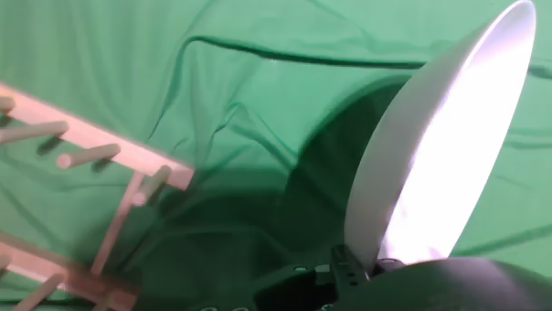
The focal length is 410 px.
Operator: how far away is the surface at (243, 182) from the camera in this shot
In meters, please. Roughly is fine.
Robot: ~0.34 m
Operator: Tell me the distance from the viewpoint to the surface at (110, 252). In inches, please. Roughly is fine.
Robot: ~13 in
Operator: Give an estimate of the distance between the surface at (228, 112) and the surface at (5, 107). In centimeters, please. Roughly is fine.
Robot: ~16 cm
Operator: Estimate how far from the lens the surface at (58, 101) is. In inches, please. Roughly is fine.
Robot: ~13 in
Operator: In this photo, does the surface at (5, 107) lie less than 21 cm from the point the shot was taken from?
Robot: No
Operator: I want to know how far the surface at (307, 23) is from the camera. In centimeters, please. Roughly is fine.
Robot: ~32 cm
